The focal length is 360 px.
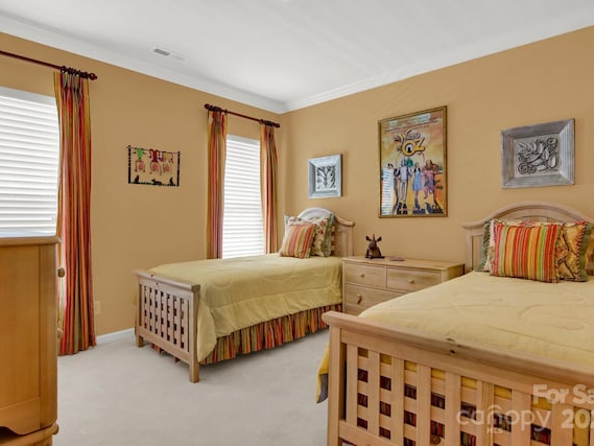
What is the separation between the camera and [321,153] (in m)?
4.45

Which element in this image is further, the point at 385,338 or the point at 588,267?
the point at 588,267

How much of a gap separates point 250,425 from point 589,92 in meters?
3.25

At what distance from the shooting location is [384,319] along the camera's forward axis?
1.53 metres

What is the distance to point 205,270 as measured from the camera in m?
2.98

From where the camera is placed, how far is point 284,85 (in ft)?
13.7

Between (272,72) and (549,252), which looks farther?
(272,72)

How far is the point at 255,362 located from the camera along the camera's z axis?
9.20 feet

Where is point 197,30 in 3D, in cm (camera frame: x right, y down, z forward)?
(-80, -155, 294)

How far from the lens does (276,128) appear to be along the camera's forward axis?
4.90m

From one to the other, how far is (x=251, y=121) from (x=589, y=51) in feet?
11.1

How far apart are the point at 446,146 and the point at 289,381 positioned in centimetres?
248

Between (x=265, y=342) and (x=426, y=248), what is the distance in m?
1.77

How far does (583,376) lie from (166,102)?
3903 mm

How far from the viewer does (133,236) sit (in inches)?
139

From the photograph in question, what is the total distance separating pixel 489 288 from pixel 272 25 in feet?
8.10

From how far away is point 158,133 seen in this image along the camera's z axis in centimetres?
371

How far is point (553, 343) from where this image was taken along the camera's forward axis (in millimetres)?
1182

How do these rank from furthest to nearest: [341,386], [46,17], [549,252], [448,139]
[448,139] → [46,17] → [549,252] → [341,386]

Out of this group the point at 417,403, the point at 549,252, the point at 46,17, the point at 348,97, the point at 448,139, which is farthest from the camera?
the point at 348,97

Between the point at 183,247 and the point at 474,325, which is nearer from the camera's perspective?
the point at 474,325

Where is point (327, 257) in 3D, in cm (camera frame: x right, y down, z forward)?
(33, 38, 394)

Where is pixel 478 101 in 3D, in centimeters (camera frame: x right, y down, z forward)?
(162, -108, 317)
